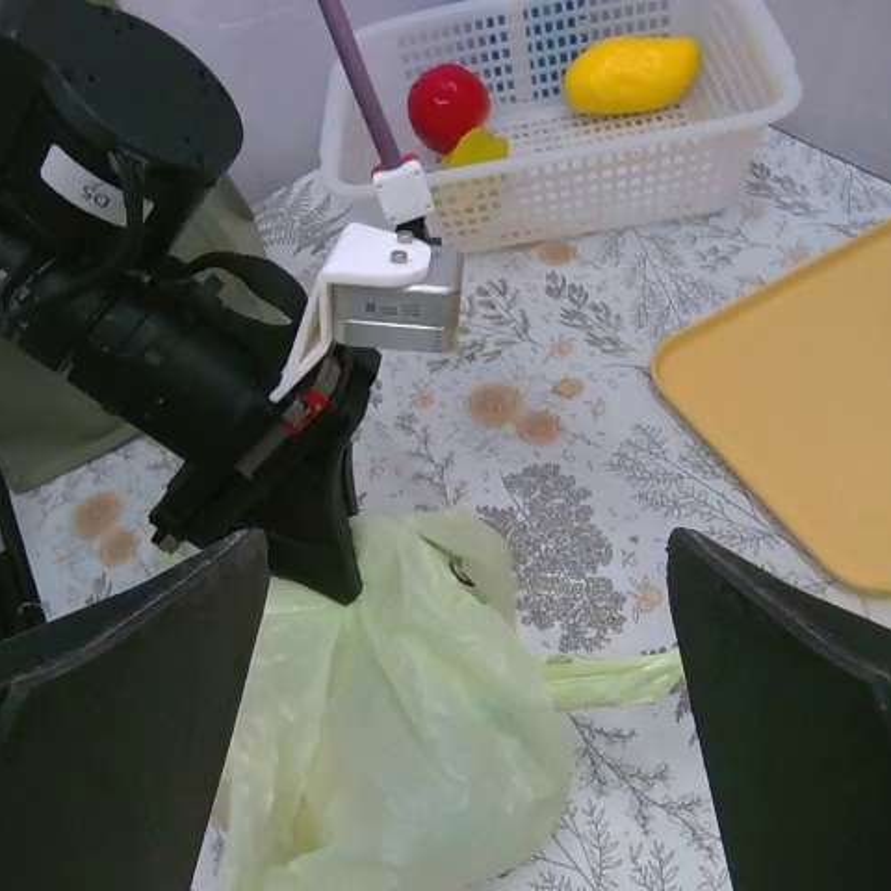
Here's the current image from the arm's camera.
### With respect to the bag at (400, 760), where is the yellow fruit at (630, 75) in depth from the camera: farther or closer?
farther

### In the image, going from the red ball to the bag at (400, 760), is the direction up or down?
down

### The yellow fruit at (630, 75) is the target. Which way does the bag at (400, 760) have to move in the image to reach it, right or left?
right

